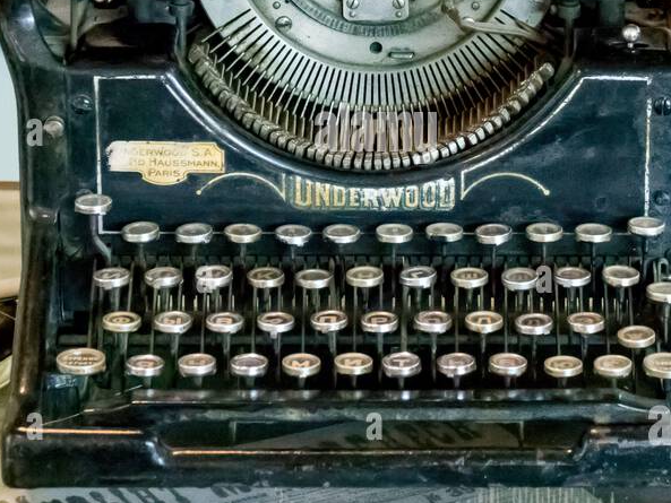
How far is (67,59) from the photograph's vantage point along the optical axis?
2.29m

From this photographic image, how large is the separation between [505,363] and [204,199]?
0.48 metres

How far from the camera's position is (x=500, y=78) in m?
2.40

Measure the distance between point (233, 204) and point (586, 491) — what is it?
0.61 m

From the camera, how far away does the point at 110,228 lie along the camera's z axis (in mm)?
2335

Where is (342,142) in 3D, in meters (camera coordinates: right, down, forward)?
(0.01, -0.15, 2.37)

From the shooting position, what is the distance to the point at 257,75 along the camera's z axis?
241cm

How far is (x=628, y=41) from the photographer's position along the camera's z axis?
2.32 metres

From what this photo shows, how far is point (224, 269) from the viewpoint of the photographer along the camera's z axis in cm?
226

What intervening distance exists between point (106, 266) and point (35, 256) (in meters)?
0.10

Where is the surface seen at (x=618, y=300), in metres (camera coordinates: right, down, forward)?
(0.38, 0.07, 2.31)

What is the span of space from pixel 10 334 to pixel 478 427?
696mm

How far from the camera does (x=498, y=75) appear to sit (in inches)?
94.5

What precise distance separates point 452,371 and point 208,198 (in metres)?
0.43

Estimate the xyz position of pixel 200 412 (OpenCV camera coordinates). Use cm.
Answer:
(-17, 20, 215)

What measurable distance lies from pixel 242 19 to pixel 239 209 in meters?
0.28

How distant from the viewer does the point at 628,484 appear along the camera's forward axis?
2.14 metres

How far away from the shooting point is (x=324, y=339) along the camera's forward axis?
7.52 feet
